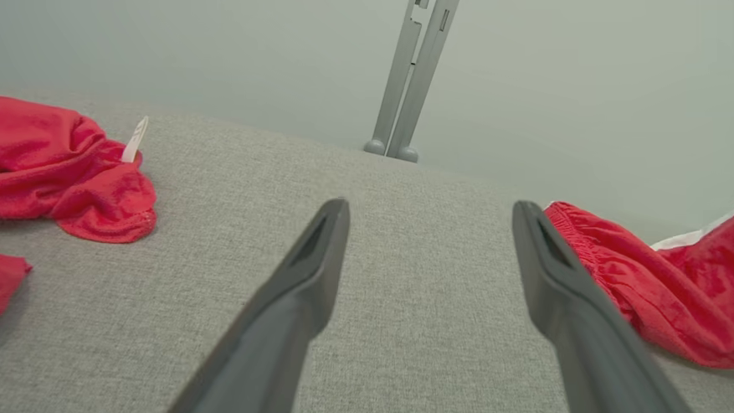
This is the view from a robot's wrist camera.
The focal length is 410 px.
Question: Let me know the depth of the garment at <719, 297>. Use inches. Roughly is fine.
Answer: 11 inches

Question: Quick one: depth of the jersey at <8, 153>? Use inches. Roughly is fine.
Answer: 10 inches

Question: Is the distance from the camera to point <296, 23> greater than the distance to point <532, 396>?
Answer: yes

